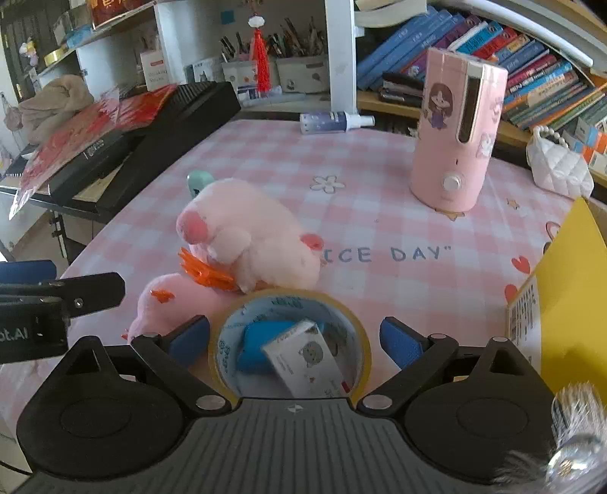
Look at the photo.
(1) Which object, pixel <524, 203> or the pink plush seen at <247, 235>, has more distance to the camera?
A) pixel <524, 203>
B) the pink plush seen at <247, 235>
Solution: A) pixel <524, 203>
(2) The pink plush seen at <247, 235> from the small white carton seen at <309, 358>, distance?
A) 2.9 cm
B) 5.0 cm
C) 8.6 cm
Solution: C) 8.6 cm
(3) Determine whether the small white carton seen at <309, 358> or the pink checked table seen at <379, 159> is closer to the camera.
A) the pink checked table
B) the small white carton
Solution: B) the small white carton
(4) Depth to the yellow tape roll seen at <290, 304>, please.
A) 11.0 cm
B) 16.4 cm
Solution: B) 16.4 cm
